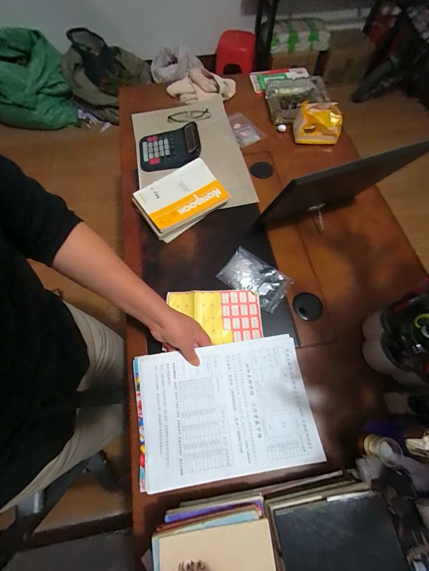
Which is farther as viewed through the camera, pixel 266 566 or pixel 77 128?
pixel 77 128

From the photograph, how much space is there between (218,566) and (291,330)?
1.203ft

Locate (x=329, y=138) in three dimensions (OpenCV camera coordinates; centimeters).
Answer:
(32.3, -41.5, 71.0)

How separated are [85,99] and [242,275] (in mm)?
1826

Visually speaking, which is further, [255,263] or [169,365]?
[255,263]

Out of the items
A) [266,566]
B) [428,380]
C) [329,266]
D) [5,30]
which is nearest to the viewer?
[266,566]

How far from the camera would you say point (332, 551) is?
306 mm

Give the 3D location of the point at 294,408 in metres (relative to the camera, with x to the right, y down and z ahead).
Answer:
(0.144, 0.222, 0.456)

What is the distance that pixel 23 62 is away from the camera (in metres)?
1.505

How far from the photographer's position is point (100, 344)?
58.2 centimetres

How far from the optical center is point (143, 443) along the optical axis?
0.441 metres

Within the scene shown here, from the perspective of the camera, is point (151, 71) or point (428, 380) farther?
point (151, 71)

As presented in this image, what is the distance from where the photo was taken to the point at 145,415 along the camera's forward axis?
0.451 metres

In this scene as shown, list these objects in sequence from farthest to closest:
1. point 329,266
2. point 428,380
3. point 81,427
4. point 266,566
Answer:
point 329,266
point 81,427
point 428,380
point 266,566

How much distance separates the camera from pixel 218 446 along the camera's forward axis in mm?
434

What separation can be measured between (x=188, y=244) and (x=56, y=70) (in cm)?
176.8

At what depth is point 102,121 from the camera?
1.711m

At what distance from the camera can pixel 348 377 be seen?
50.5 centimetres

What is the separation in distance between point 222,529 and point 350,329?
40.6 cm

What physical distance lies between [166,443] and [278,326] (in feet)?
0.991

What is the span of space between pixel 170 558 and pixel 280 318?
0.401m

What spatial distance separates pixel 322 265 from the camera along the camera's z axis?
23.51 inches

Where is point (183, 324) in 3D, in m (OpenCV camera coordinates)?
(-0.055, 0.070, 0.444)
